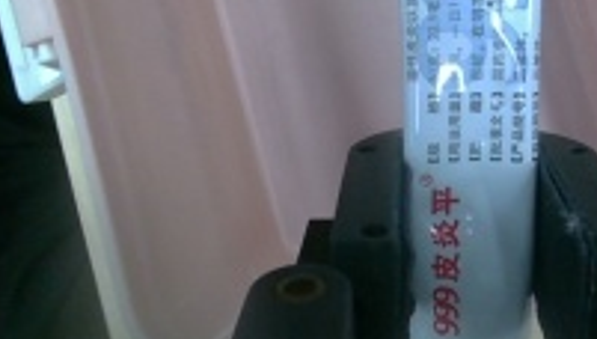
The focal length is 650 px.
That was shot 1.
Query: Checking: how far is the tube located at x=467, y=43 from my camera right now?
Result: Close to 8.6 centimeters.
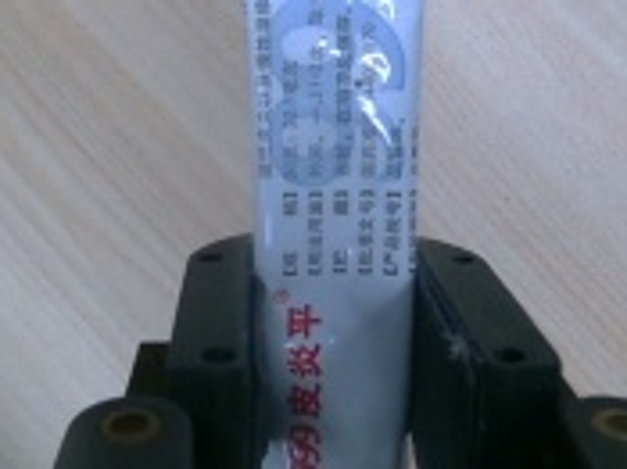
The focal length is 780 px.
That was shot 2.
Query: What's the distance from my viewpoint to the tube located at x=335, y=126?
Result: Roughly 8.7 centimeters.
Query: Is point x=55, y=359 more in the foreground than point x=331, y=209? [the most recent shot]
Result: no
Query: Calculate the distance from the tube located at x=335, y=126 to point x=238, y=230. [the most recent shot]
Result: ~11.2 centimeters
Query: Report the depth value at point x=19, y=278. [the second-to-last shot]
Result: Roughly 37.3 centimeters.
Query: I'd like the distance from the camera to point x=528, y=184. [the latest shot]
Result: It's 19.0 centimeters away.
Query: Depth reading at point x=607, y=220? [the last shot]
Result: The depth is 19.0 centimeters.
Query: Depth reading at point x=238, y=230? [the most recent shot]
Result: 19.7 centimeters from the camera.
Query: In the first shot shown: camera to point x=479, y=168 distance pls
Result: The depth is 8.9 centimeters.
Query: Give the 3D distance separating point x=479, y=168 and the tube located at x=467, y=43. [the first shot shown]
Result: I get 1.8 centimeters.
